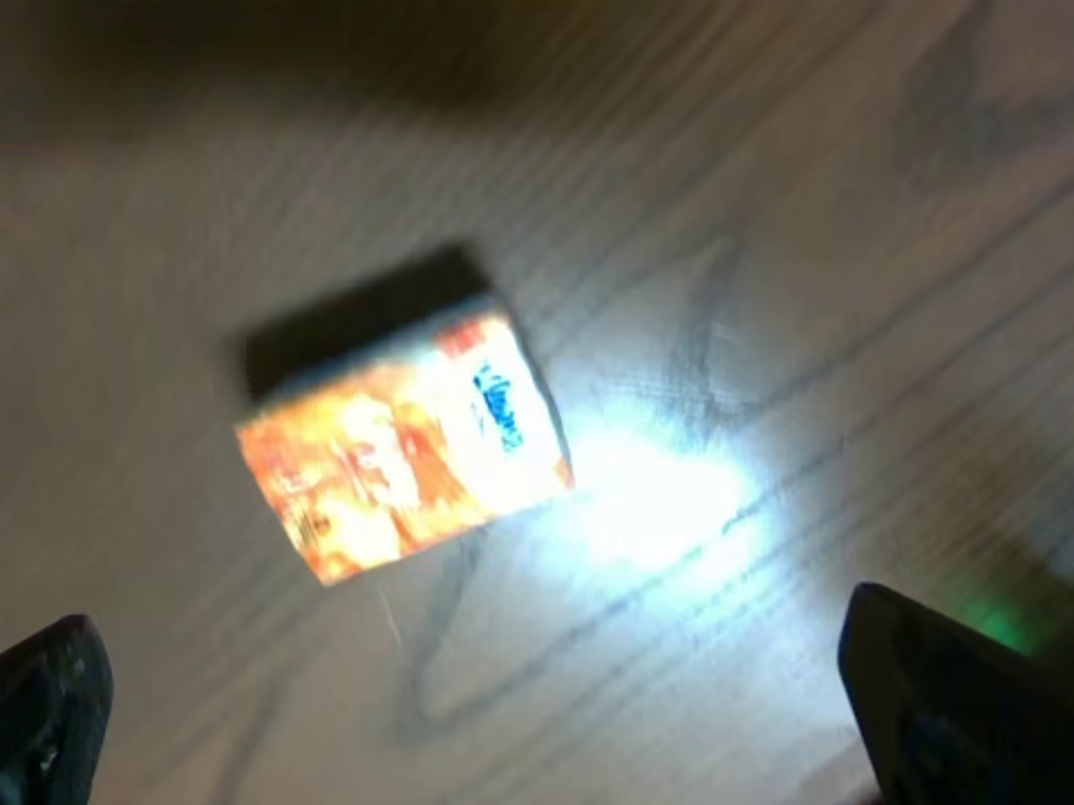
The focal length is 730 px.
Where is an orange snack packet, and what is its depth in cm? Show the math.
Location: (408, 450)
Endpoints: (268, 500), (540, 391)
Size in the image = √((540 − 268)² + (500 − 391)²) = 293 px
Actual size ≈ 7.4 cm
Depth = focal length × actual size / size in the image = 730 × 7.4 / 293 = 18.4 cm
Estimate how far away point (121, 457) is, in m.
0.211
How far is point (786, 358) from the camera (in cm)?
20.3
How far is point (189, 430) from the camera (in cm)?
20.9
